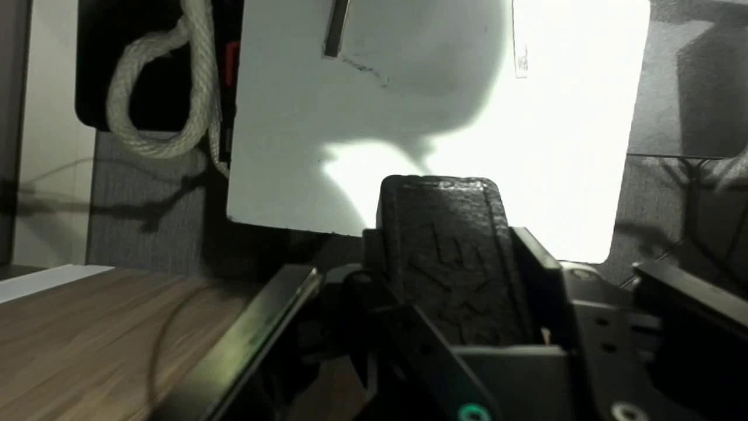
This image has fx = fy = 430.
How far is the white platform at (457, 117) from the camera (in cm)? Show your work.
Real span ~ 29.3 cm
Edges: (238, 98), (628, 132)
Apparent span = sqrt((628 - 238)**2 + (132 - 98)**2) = 391 px
Distance = focal length * real span / apparent span = 430 * 29.3 / 391 = 32.2 cm
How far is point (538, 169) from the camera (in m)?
0.320
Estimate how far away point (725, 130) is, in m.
0.367
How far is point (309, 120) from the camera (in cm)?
32.8
